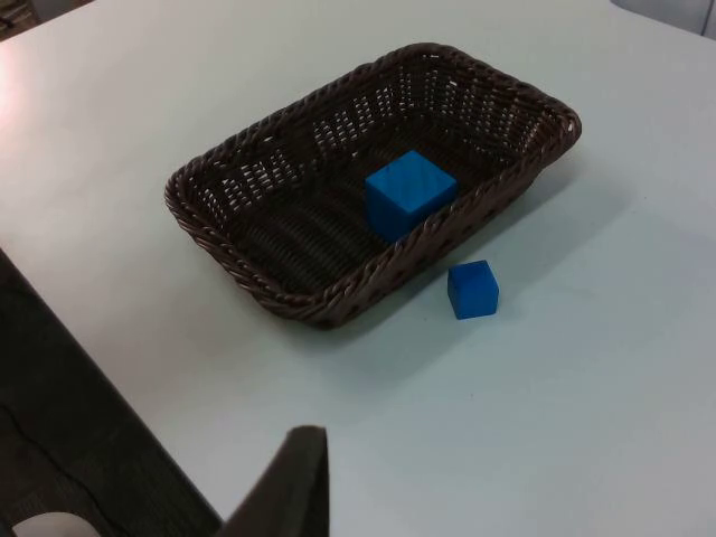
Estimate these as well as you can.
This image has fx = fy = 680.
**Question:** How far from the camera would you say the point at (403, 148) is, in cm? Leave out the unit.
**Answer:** 62.4

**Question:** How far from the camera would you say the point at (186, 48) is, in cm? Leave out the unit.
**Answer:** 79.1

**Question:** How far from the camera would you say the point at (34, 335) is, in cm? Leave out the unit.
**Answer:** 147.1

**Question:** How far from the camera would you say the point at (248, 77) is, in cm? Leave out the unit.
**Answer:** 74.1

